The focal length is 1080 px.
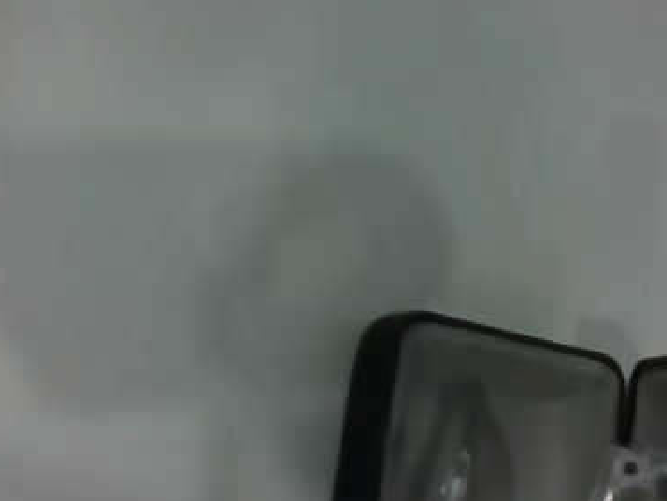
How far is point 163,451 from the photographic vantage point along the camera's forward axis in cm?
18.6

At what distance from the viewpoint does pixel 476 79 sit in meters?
0.233

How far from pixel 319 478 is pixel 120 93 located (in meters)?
0.079

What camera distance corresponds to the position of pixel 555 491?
0.218 meters

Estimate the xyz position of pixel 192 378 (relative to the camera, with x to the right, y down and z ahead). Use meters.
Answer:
(-0.025, 0.023, 0.190)

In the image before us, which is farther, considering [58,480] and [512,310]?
[512,310]

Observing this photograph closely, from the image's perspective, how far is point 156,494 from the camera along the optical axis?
18.5 centimetres

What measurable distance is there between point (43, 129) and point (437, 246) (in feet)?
0.277

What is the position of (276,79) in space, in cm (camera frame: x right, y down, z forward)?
(-1.1, -3.2, 20.5)

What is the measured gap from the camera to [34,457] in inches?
6.84

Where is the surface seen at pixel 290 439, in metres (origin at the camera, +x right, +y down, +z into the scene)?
(-0.008, 0.035, 0.200)

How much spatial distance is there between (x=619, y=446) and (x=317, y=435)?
0.215 feet

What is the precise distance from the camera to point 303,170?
0.207 meters

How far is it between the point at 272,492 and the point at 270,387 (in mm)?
19

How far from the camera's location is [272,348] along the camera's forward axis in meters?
0.200

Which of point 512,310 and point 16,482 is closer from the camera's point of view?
point 16,482

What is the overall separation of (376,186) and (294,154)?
20 millimetres

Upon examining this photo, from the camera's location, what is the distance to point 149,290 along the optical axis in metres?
0.187

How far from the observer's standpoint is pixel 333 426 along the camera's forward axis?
0.675 feet

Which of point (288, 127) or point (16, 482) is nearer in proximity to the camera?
point (16, 482)

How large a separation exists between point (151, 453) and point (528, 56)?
4.82 inches
